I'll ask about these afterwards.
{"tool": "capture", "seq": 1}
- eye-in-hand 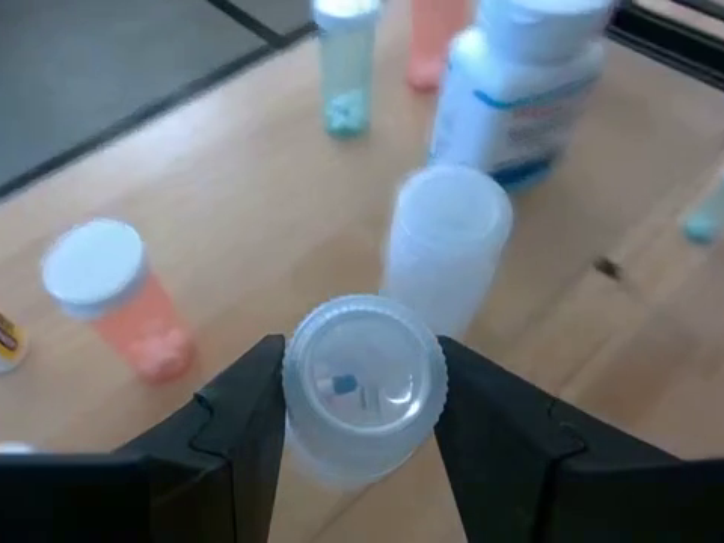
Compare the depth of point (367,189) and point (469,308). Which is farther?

Point (367,189).

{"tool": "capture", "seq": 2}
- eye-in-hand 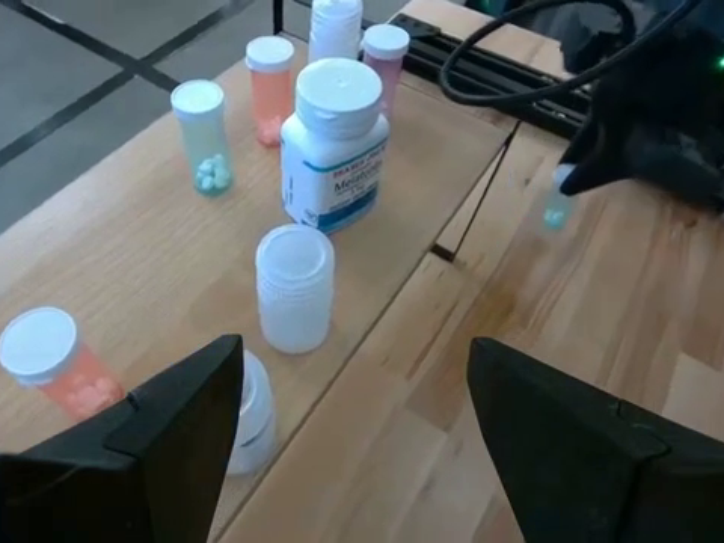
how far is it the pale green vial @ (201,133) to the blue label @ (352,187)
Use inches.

3.3 in.

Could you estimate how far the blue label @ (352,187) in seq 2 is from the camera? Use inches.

10.1 in.

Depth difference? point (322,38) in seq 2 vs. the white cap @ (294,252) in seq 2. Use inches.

4.4 in.

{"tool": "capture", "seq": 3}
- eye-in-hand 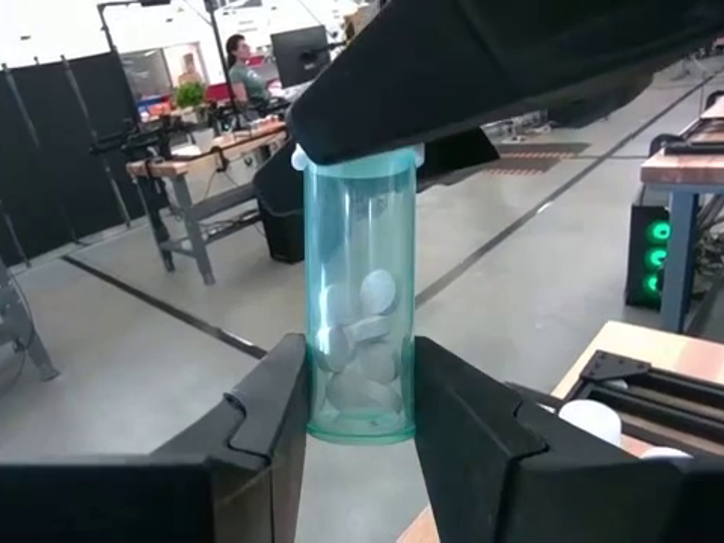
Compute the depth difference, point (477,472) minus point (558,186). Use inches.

-148.9 in.

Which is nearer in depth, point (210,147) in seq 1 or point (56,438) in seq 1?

Point (56,438) in seq 1.

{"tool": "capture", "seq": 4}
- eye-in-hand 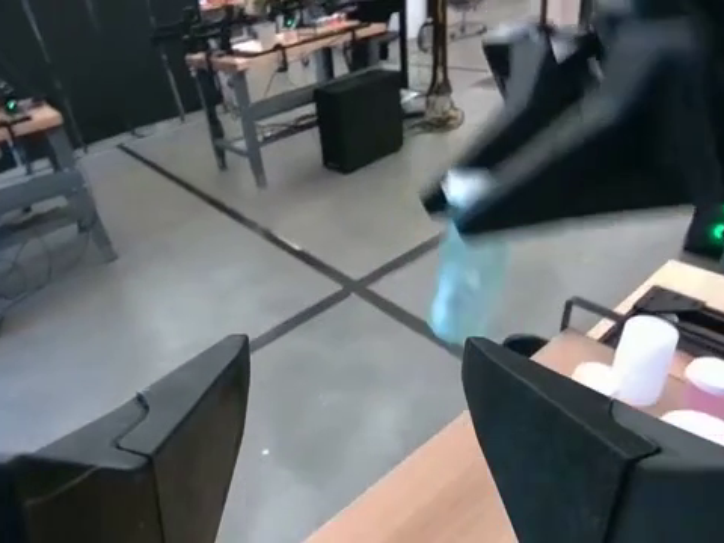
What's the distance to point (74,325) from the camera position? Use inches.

85.3 in.

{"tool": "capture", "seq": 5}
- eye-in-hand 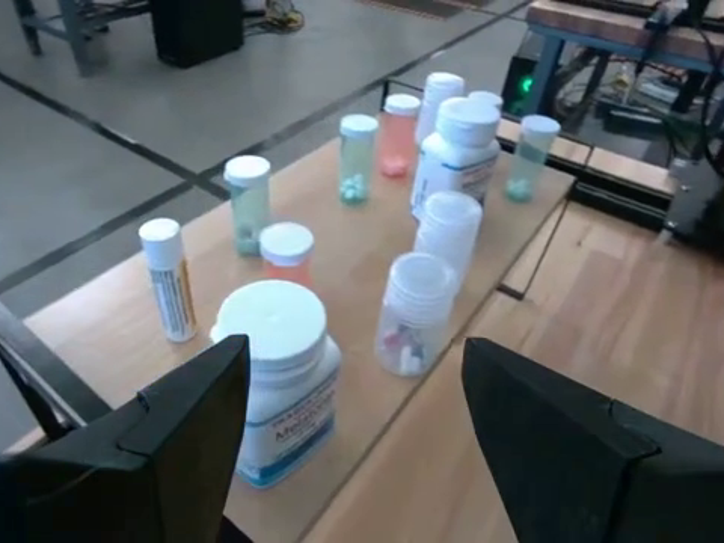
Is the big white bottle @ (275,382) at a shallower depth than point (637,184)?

Yes.

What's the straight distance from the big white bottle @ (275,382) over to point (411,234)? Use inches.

8.3 in.

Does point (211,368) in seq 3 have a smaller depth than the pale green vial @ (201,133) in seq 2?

No.

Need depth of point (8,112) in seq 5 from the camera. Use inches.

95.6 in.

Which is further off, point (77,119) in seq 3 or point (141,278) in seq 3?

Point (77,119) in seq 3.

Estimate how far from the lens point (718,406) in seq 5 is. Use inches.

17.8 in.

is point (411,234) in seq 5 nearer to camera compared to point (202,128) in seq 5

Yes.

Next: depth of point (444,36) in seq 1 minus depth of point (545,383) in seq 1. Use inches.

-3.5 in.

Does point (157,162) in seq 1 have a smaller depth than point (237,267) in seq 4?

Yes.

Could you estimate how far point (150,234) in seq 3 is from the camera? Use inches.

176.9 in.

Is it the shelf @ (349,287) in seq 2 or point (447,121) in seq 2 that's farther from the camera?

Point (447,121) in seq 2.

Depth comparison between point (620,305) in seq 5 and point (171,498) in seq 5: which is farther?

Point (620,305) in seq 5.

